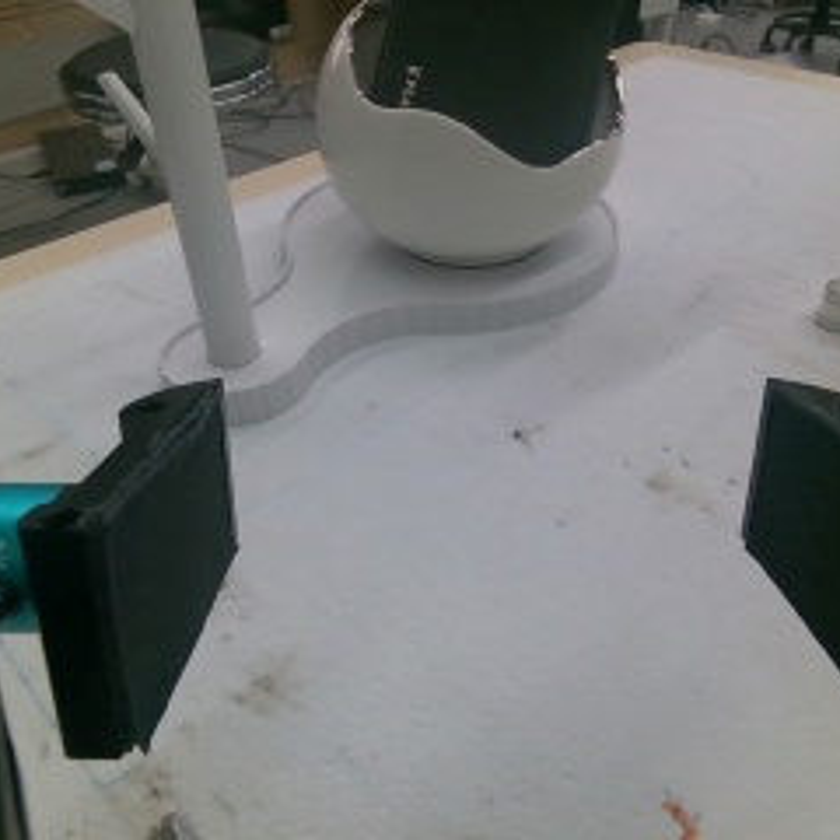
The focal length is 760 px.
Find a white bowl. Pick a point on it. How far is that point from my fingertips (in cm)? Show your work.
Where the fingertips would meet: pixel (488, 470), depth ≈ 11.4 cm
White bowl: pixel (453, 201), depth ≈ 30.5 cm
Forward = object depth - fingertip depth = 30.5 - 11.4 = 19.1 cm
Right of the fingertips ≈ 0.2 cm
Down from the fingertips ≈ -9.5 cm
Total distance = √(forward² + right² + down²) = √(19.1² + 0.2² + (-9.5)²) = 21.3 cm
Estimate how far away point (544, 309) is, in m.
0.34
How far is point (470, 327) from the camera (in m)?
0.33
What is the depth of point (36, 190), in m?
2.08
